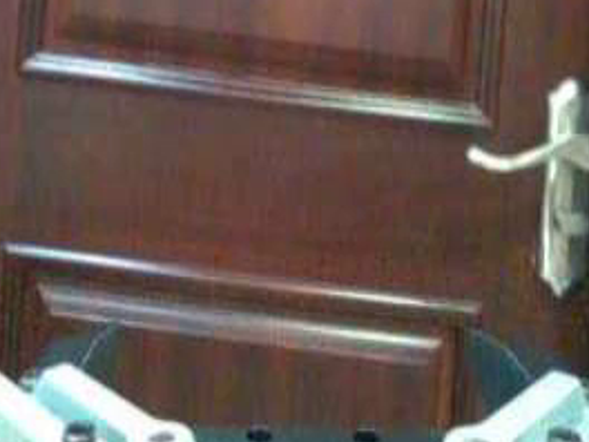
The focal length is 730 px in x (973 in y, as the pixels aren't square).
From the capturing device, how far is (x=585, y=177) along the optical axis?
2.188 feet

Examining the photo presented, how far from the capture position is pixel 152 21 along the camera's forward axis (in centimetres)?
64.6

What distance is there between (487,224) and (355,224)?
0.12 metres

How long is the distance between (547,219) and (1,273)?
497 mm

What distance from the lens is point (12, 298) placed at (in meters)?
0.66

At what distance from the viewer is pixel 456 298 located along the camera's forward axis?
2.238 feet

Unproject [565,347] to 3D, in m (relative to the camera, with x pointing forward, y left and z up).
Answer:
(0.688, -0.245, -0.084)

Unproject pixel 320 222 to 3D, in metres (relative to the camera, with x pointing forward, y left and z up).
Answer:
(0.670, -0.023, 0.000)

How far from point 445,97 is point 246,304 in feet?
0.75

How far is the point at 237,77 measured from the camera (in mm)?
654

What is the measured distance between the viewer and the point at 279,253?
671mm

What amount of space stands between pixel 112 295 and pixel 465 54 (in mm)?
360

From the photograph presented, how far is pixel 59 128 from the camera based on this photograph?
650mm

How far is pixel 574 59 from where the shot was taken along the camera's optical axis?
0.67 m

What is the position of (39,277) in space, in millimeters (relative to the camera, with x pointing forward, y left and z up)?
(662, 233, -38)

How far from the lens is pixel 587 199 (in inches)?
26.45

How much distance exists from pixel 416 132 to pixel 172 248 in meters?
0.23

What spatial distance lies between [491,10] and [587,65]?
9.5 cm
